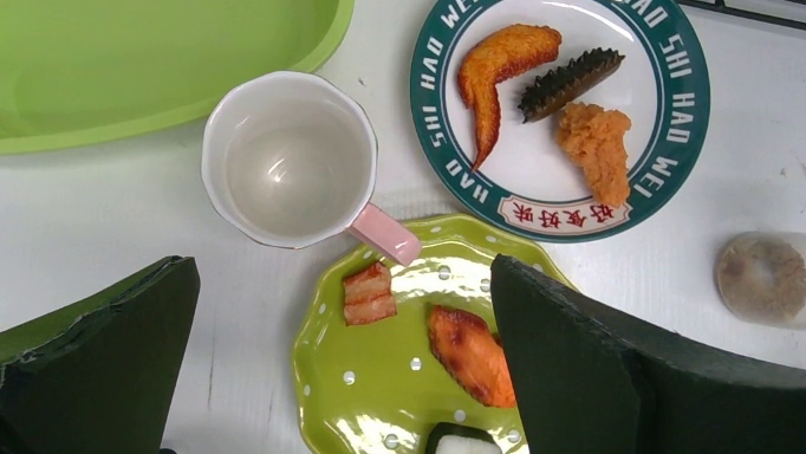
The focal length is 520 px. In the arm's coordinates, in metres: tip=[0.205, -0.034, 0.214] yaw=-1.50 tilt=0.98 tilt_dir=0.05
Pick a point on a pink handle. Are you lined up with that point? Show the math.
Pink handle: at (376, 228)
Spot straight below the gripper: (337, 263)
Offset right in the image ≈ 0.018 m
Offset up in the image ≈ 0.018 m
Image right, in the arm's axes = (cos(yaw), sin(yaw)) = (cos(-1.50), sin(-1.50)) = (0.071, -0.997)
Image up, in the arm's axes = (-sin(yaw), cos(yaw)) = (0.997, 0.071)
Move = offset right · image right + offset up · image up = 0.018 · (0.071, -0.997) + 0.018 · (0.997, 0.071) = (0.019, -0.017) m
New position = tip + move = (0.205, -0.034) + (0.019, -0.017) = (0.224, -0.051) m
Distance to move = √(0.019² + (-0.017)²) = 0.025 m
Lined up (within 0.02 m)? 0.025 ≥ 0.02, so no
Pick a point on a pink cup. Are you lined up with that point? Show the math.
Pink cup: at (290, 149)
Spot straight below the gripper: (337, 263)
Offset right in the image ≈ -0.031 m
Offset up in the image ≈ 0.072 m
Image right, in the arm's axes = (cos(yaw), sin(yaw)) = (cos(-1.50), sin(-1.50)) = (0.071, -0.997)
Image up, in the arm's axes = (-sin(yaw), cos(yaw)) = (0.997, 0.071)
Move = offset right · image right + offset up · image up = -0.031 · (0.071, -0.997) + 0.072 · (0.997, 0.071) = (0.070, 0.036) m
New position = tip + move = (0.205, -0.034) + (0.070, 0.036) = (0.275, 0.002) m
Distance to move = √(0.070² + 0.036²) = 0.079 m
Lined up (within 0.02 m)? 0.079 ≥ 0.02, so no
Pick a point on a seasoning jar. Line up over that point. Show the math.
Seasoning jar: at (777, 267)
Spot straight below the gripper: (337, 263)
Offset right in the image ≈ 0.271 m
Offset up in the image ≈ -0.002 m
Image right, in the arm's axes = (cos(yaw), sin(yaw)) = (cos(-1.50), sin(-1.50)) = (0.071, -0.997)
Image up, in the arm's axes = (-sin(yaw), cos(yaw)) = (0.997, 0.071)
Move = offset right · image right + offset up · image up = 0.271 · (0.071, -0.997) + (-0.002) · (0.997, 0.071) = (0.017, -0.270) m
New position = tip + move = (0.205, -0.034) + (0.017, -0.270) = (0.222, -0.304) m
Distance to move = √(0.017² + (-0.270)²) = 0.271 m
Lined up before the move (within 0.02 m)? 0.271 ≥ 0.02, so no
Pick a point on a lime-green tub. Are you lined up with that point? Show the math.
Lime-green tub: at (50, 31)
Spot straight below the gripper: (337, 263)
Offset right in the image ≈ -0.205 m
Offset up in the image ≈ 0.162 m
Image right, in the arm's axes = (cos(yaw), sin(yaw)) = (cos(-1.50), sin(-1.50)) = (0.071, -0.997)
Image up, in the arm's axes = (-sin(yaw), cos(yaw)) = (0.997, 0.071)
Move = offset right · image right + offset up · image up = -0.205 · (0.071, -0.997) + 0.162 · (0.997, 0.071) = (0.147, 0.216) m
New position = tip + move = (0.205, -0.034) + (0.147, 0.216) = (0.352, 0.182) m
Distance to move = √(0.147² + 0.216²) = 0.261 m
Lined up (within 0.02 m)? 0.261 ≥ 0.02, so no
